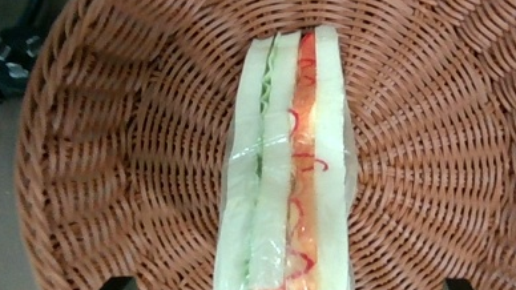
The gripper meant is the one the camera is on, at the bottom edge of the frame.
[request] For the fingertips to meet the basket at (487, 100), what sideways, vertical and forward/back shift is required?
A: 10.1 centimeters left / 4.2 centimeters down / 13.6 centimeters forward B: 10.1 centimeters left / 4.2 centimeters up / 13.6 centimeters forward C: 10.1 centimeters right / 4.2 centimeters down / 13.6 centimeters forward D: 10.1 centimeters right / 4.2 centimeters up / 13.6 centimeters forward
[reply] D
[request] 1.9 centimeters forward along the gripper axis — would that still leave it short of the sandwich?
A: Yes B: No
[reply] A
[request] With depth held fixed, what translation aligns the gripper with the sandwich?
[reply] 0.6 centimeters left / 1.6 centimeters up
